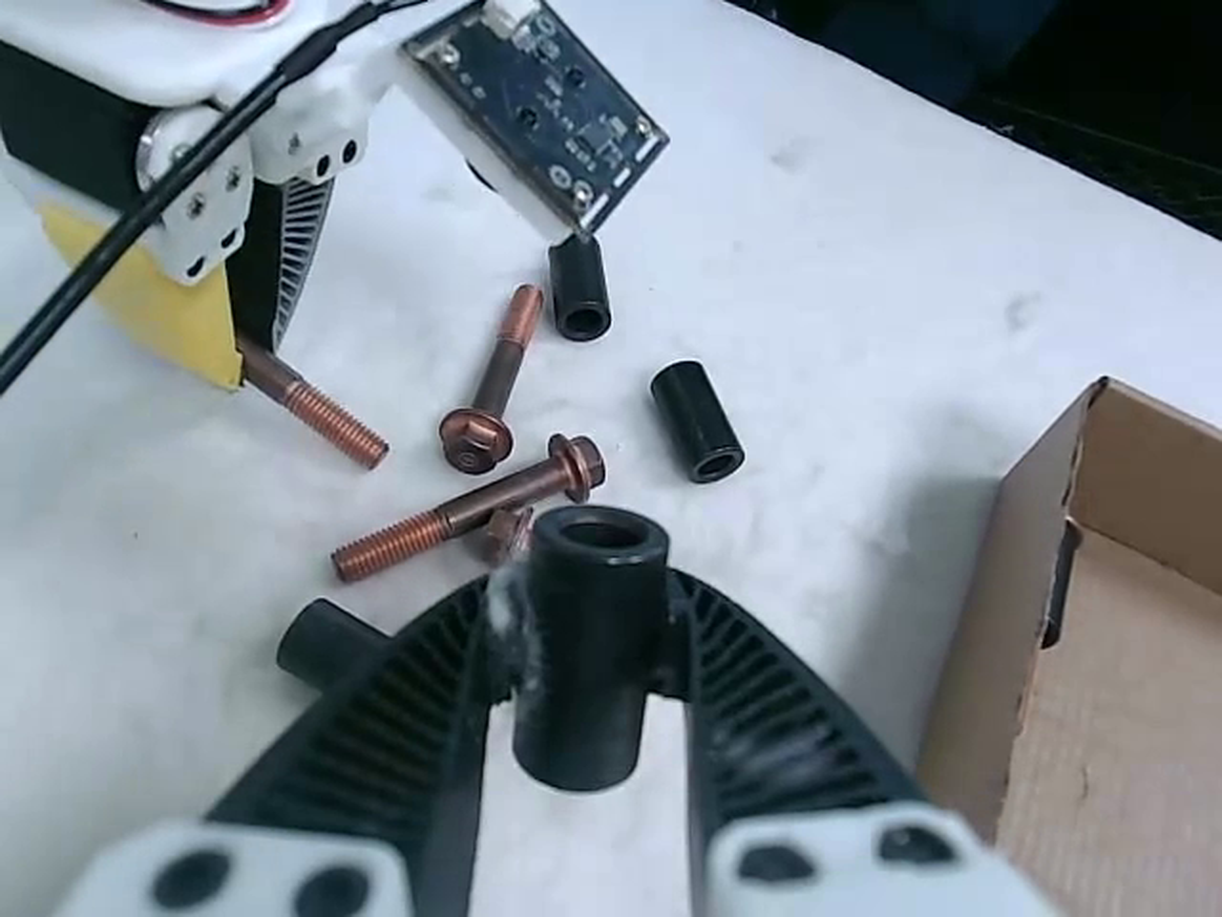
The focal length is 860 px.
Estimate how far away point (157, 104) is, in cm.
14.5
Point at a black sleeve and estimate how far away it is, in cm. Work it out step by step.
Location: (583, 660)
Edges: (493, 644), (659, 652)
Size in the image = √((659 - 493)² + (652 - 644)²) = 166 px
Physical size ≈ 2.3 cm
Distance from the camera = focal length · physical size / size in the image = 860 · 2.3 / 166 = 11.9 cm
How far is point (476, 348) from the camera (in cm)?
28.0
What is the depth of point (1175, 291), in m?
0.377
